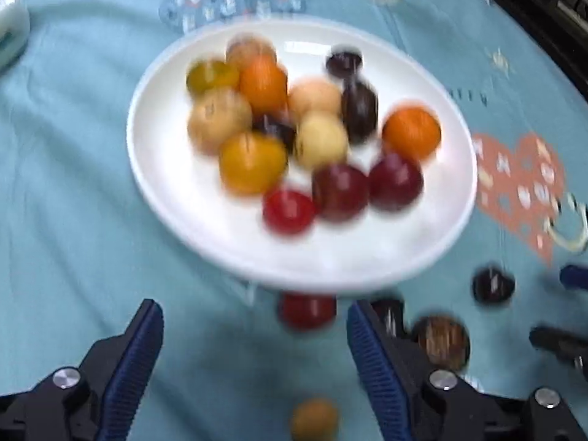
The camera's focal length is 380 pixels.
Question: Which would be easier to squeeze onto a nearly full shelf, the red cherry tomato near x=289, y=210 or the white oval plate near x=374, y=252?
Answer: the red cherry tomato

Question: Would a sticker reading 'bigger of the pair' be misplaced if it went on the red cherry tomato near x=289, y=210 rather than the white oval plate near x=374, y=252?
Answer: yes

